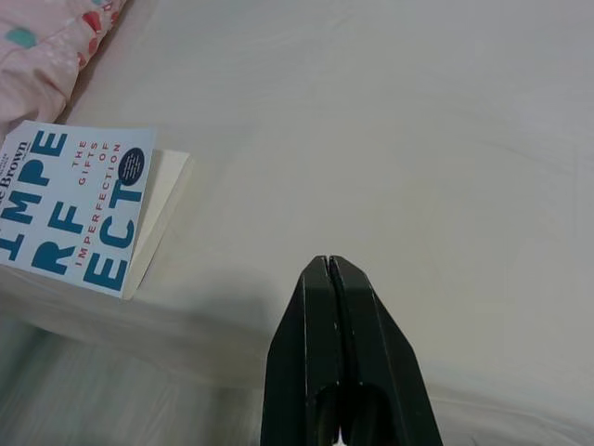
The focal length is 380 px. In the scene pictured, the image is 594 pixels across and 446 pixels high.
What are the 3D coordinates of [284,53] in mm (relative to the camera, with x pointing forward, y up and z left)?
(438, 195, 19)

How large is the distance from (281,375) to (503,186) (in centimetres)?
31.3

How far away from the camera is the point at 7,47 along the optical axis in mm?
374

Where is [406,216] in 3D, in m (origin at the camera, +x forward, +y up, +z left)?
(0.315, 0.002, -0.089)

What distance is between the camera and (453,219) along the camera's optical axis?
1.015 feet

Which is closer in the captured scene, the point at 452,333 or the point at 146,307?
the point at 452,333

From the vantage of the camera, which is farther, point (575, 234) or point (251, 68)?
point (251, 68)

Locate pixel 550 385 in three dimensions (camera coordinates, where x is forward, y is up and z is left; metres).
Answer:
(0.248, -0.109, -0.165)

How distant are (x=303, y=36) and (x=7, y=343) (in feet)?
2.968

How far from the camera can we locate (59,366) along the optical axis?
2.629 ft

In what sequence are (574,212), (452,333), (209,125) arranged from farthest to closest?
1. (209,125)
2. (574,212)
3. (452,333)

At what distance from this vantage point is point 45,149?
0.365 m

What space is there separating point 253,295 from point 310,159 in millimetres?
139

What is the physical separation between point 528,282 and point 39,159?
44.7 cm

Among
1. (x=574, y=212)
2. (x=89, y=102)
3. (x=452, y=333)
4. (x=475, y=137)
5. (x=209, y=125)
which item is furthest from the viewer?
(x=89, y=102)

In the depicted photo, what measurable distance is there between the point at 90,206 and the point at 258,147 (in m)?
0.162

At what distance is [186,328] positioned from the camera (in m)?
0.307

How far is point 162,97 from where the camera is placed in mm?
424

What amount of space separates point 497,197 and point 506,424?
6.72 inches

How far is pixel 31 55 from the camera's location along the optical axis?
1.270 ft

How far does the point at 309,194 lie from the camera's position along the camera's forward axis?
1.101 ft

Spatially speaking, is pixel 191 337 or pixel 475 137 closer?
pixel 191 337

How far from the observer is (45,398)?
78.0 cm
